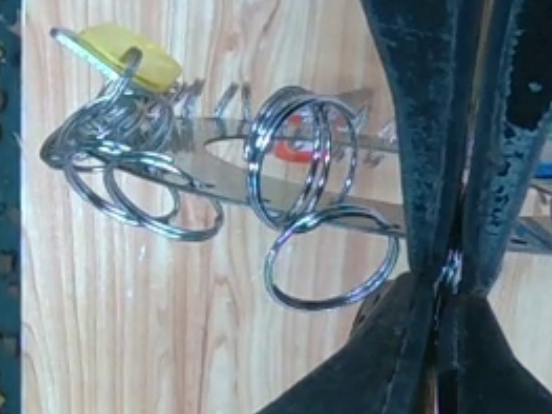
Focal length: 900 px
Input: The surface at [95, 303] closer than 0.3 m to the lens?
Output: No.
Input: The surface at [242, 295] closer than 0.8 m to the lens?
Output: Yes.
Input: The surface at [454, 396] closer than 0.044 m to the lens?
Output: No.
